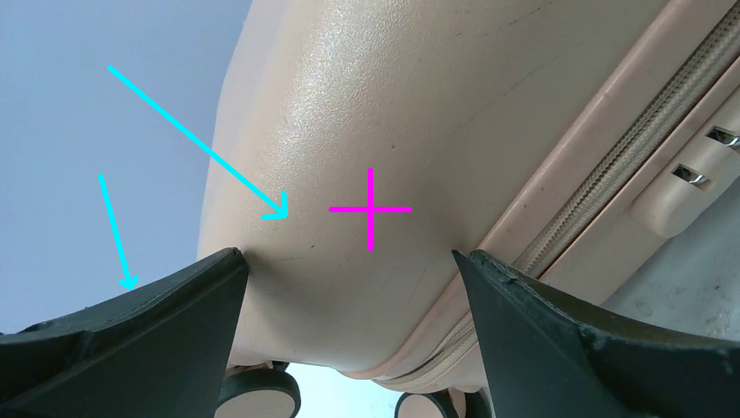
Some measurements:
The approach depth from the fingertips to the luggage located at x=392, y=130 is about 1.1 cm.
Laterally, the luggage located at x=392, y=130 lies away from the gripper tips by 1.3 cm right.
